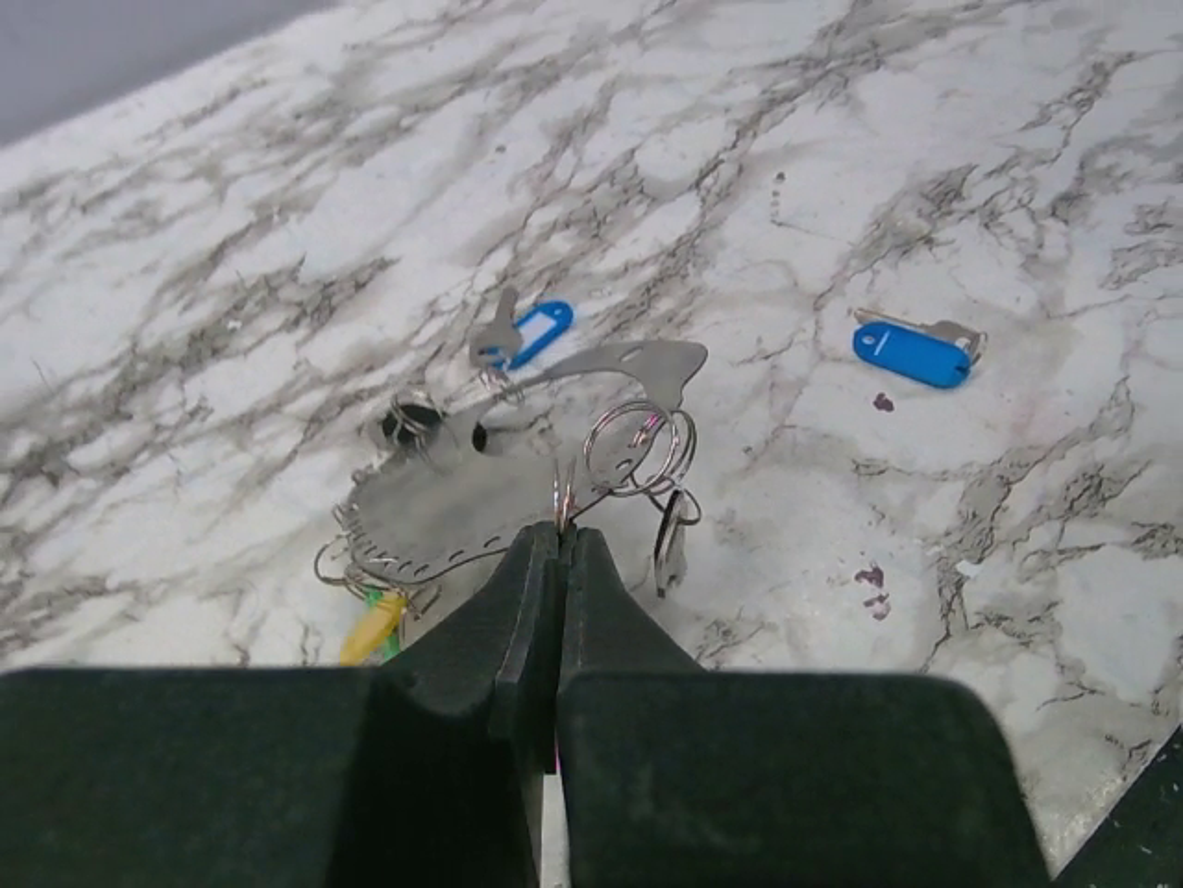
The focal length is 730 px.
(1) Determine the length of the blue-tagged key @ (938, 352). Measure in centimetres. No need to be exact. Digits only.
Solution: 5
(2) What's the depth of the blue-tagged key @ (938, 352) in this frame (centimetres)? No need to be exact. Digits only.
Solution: 30
